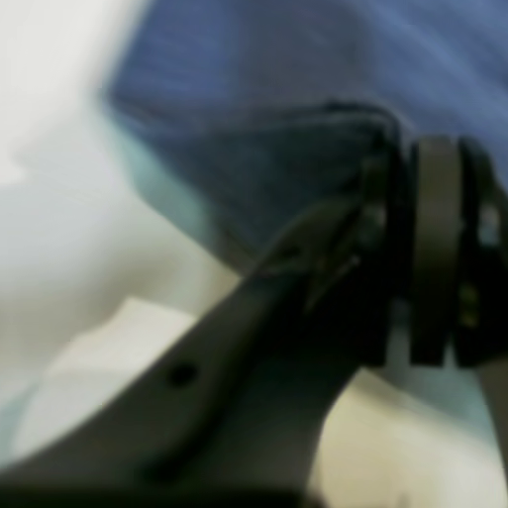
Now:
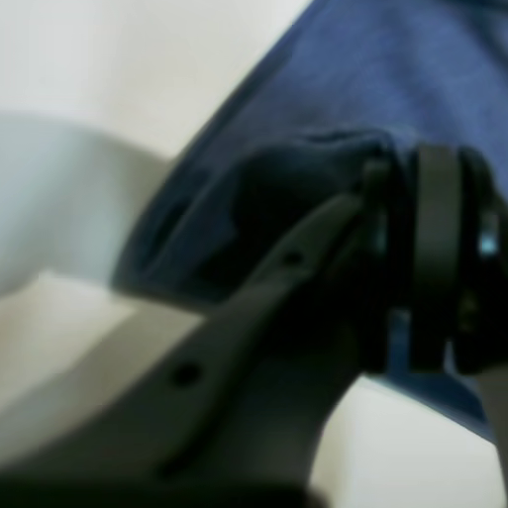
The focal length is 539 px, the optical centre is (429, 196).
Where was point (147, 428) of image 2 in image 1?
on the gripper
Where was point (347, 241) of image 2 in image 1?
on the gripper
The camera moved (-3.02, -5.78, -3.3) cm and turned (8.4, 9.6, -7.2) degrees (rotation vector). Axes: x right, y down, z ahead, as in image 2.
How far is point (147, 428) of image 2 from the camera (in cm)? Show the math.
Same point in image 1: it moves with the camera, so can't triangulate
Estimated depth ~ 5.4 cm
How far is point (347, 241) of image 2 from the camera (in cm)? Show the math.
Same point in image 1: it moves with the camera, so can't triangulate
Estimated depth ~ 9.2 cm
